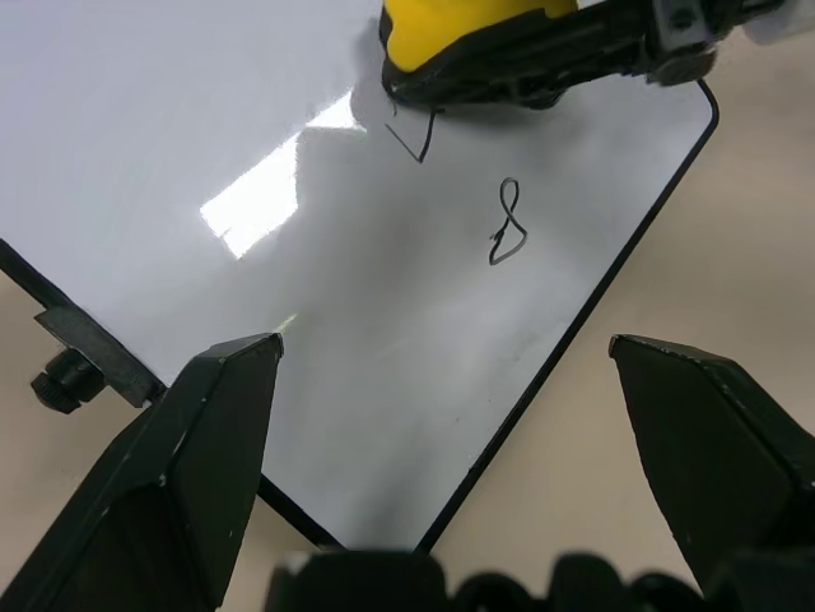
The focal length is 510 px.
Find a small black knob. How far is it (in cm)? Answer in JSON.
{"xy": [71, 381], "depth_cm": 12.1}
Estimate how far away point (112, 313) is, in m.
0.13
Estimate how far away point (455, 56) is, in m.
0.15
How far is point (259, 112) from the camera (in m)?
0.16
